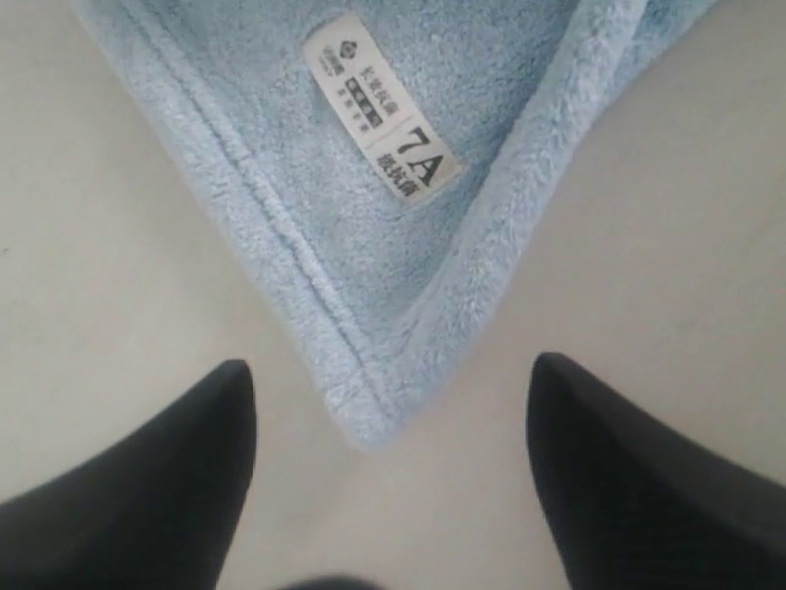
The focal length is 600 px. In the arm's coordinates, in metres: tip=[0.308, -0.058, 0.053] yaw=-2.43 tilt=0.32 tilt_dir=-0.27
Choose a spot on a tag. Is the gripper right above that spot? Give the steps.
Tag: at (375, 107)
Going straight down, the gripper lands at: (432, 358)
Offset right in the image ≈ -0.018 m
Offset up in the image ≈ 0.074 m
Image right, in the arm's axes = (cos(yaw), sin(yaw)) = (cos(-2.43), sin(-2.43)) = (-0.757, -0.653)
Image up, in the arm's axes = (-sin(yaw), cos(yaw)) = (0.653, -0.757)
Move = offset right · image right + offset up · image up = -0.018 · (-0.757, -0.653) + 0.074 · (0.653, -0.757) = (0.062, -0.044) m
Target = tip + move = (0.308, -0.058) + (0.062, -0.044) = (0.370, -0.102) m
Distance to move = √(0.062² + (-0.044)²) = 0.076 m
Lined up (within 0.02 m)? 0.076 ≥ 0.02, so no
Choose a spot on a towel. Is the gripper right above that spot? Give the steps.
Towel: at (375, 148)
Going straight down, the gripper lands at: (432, 358)
Offset right in the image ≈ -0.018 m
Offset up in the image ≈ 0.062 m
Image right, in the arm's axes = (cos(yaw), sin(yaw)) = (cos(-2.43), sin(-2.43)) = (-0.757, -0.653)
Image up, in the arm's axes = (-sin(yaw), cos(yaw)) = (0.653, -0.757)
Move = offset right · image right + offset up · image up = -0.018 · (-0.757, -0.653) + 0.062 · (0.653, -0.757) = (0.054, -0.035) m
Target = tip + move = (0.308, -0.058) + (0.054, -0.035) = (0.362, -0.093) m
Distance to move = √(0.054² + (-0.035)²) = 0.064 m
Lined up (within 0.02 m)? 0.064 ≥ 0.02, so no
